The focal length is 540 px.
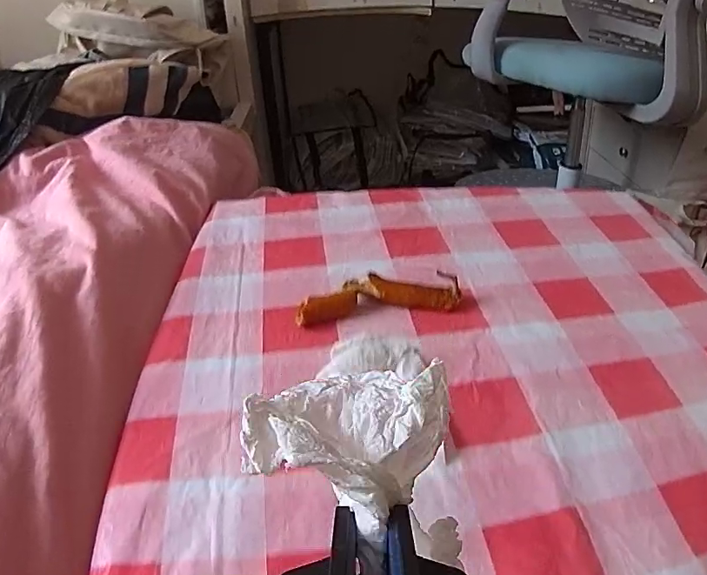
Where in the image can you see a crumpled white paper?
[357, 428]

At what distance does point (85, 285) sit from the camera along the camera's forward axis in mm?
398

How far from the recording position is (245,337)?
1.286ft

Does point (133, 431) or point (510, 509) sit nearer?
point (510, 509)

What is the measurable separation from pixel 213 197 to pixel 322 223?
0.15m

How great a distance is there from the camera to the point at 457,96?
1.60 metres

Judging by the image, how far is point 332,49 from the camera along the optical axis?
5.317 ft

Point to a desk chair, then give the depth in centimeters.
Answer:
(618, 41), 73.9 centimeters

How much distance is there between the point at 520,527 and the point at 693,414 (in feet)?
0.52

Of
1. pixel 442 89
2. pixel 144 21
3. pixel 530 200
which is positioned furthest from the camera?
pixel 442 89

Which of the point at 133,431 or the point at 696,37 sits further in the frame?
the point at 696,37

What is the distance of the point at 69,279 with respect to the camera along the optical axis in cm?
39.6

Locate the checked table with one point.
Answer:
(627, 432)

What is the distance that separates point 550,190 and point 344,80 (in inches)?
49.38

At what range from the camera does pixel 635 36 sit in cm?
72.3

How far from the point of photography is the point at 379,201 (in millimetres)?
572

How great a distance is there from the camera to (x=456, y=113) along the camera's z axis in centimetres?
155.9

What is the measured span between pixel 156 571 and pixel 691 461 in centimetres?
31.7

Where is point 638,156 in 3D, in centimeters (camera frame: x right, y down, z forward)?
(65.0, -33.1, 110.0)

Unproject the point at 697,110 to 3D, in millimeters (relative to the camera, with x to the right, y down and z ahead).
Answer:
(535, -309, 695)
